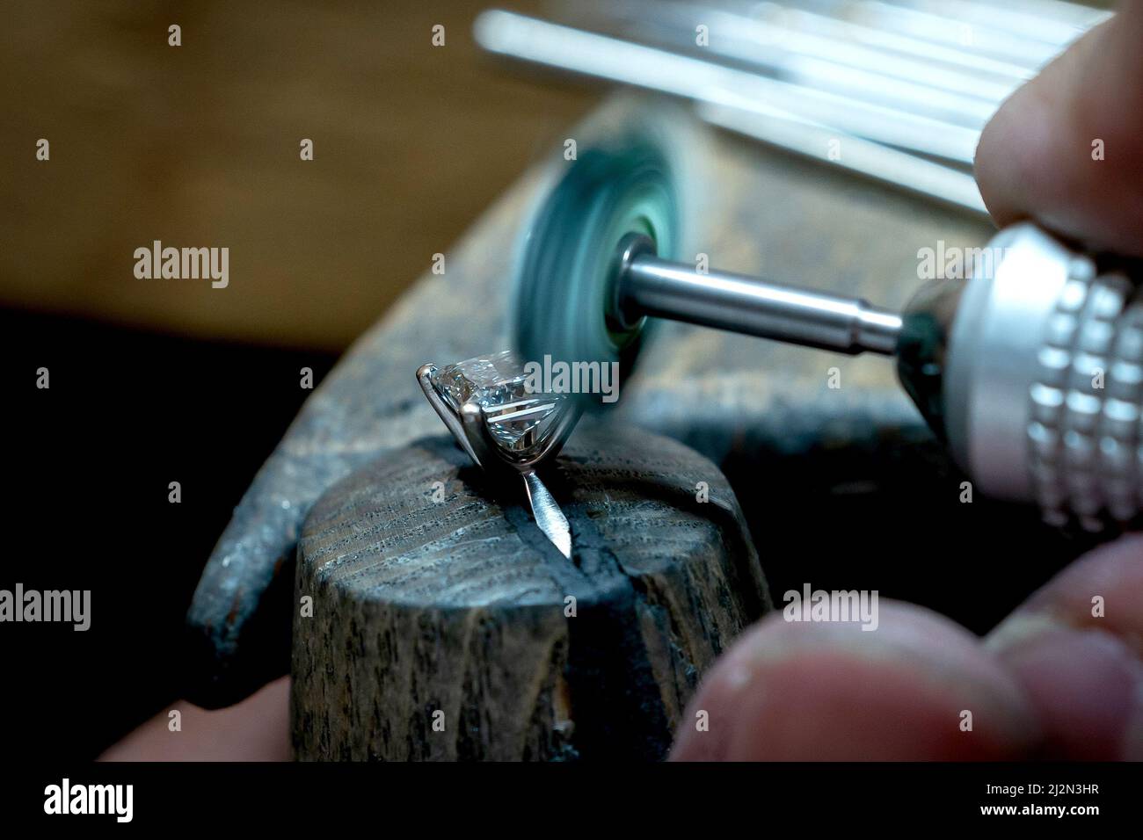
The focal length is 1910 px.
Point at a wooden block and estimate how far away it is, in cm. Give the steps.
Position in the image: (514, 604)
Opposite edges: (295, 648), (754, 559)
Apparent size = √((754 − 295)² + (648 − 559)²) = 468 px
Physical size ≈ 2.7 cm
Depth = focal length × physical size / apparent size = 1910 × 2.7 / 468 = 11.0 cm
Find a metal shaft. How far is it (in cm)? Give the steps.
Position in the image: (751, 307)
Opposite edges: (621, 279), (898, 334)
Apparent size = √((898 − 621)² + (334 − 279)²) = 282 px
Physical size ≈ 1.7 cm
Depth = focal length × physical size / apparent size = 1910 × 1.7 / 282 = 11.5 cm
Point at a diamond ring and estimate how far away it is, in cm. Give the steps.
Position in the image: (506, 426)
Opposite edges: (458, 362), (571, 554)
Apparent size = √((571 − 458)² + (554 − 362)²) = 223 px
Physical size ≈ 1.4 cm
Depth = focal length × physical size / apparent size = 1910 × 1.4 / 223 = 12.0 cm
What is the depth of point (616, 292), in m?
0.116
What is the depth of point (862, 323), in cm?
11.3
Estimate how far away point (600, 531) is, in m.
0.114
